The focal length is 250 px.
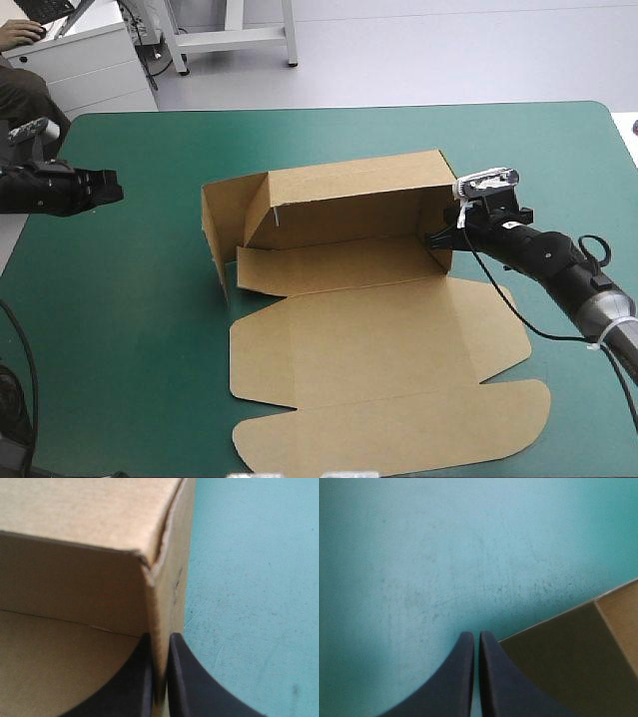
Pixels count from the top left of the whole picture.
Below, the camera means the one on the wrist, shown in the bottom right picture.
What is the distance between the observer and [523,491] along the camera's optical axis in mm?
460

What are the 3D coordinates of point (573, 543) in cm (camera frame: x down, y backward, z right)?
(-8.3, -48.4, 18.8)

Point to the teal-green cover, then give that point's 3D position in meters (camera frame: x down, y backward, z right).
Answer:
[444,553], at (-0.046, -0.351, -0.046)

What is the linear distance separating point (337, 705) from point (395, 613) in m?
0.11

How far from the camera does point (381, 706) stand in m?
0.27

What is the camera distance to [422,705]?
0.06m

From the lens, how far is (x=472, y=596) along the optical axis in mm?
353

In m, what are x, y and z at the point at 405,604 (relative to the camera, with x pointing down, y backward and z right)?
(0.024, -0.307, -0.088)

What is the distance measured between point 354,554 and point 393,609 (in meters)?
0.08

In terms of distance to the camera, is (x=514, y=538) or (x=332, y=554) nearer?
(x=332, y=554)

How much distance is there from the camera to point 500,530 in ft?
1.35

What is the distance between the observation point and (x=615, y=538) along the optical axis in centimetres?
55.1

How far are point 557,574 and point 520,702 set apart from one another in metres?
0.41

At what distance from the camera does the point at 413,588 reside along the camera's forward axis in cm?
31.7

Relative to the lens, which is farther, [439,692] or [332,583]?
[332,583]

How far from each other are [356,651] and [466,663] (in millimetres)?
227

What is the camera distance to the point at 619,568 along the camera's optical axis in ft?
1.73

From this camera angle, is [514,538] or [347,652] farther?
[514,538]
